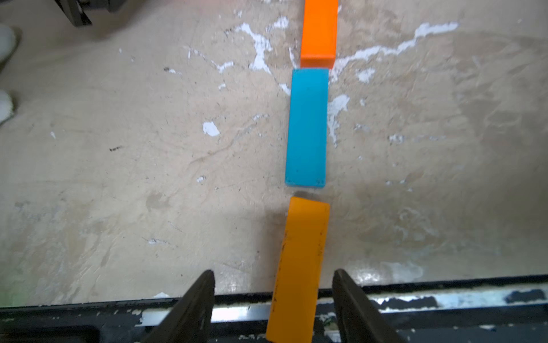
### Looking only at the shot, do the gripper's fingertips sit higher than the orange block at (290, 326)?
yes

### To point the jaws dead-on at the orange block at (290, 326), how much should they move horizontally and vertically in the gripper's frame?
0.011m right and 0.049m down

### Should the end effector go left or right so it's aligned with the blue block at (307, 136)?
right

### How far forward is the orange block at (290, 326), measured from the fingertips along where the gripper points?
approximately 0.006m

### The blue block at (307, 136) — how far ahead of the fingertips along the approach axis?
approximately 0.079m

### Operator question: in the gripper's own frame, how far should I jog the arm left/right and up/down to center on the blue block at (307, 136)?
0.025m right and 0.045m up

